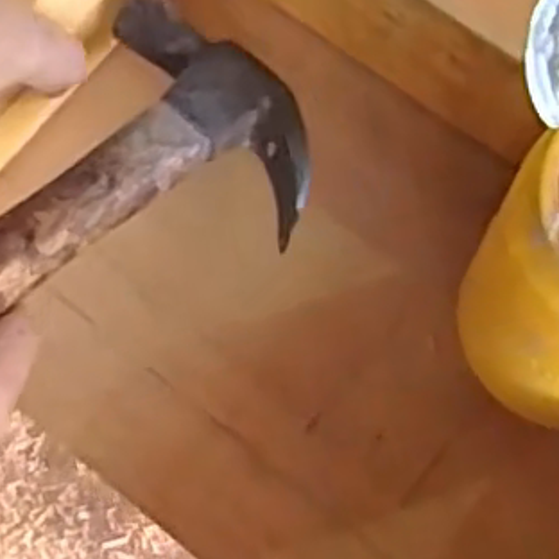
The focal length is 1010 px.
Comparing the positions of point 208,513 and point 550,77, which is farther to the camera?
point 208,513

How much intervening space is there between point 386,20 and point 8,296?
0.202 meters

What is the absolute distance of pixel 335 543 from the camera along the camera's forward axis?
0.423 m

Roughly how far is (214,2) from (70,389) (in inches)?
7.91

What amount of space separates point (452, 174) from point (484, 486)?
0.143 metres

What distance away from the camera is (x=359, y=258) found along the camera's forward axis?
1.528 feet

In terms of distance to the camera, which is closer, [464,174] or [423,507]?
[423,507]

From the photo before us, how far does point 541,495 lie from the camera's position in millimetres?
423

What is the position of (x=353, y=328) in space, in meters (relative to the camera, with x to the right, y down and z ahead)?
(0.033, 0.022, 0.454)

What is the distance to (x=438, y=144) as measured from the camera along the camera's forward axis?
0.478 meters

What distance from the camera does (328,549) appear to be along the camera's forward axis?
42.3 cm

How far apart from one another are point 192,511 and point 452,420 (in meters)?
0.118

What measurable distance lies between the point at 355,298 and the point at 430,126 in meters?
0.092

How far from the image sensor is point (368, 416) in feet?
1.448

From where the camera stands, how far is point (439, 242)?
0.462m

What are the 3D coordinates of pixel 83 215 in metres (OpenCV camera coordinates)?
(-0.076, -0.024, 0.389)

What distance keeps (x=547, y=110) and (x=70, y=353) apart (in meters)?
0.238

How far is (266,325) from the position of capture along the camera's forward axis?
0.459 metres

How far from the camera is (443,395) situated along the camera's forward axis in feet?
1.445

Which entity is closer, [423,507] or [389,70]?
[423,507]

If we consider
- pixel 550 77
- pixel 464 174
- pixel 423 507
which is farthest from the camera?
pixel 464 174

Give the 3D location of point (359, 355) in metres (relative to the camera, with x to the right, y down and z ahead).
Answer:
(0.035, 0.034, 0.450)

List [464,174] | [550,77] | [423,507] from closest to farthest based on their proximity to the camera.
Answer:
[550,77]
[423,507]
[464,174]
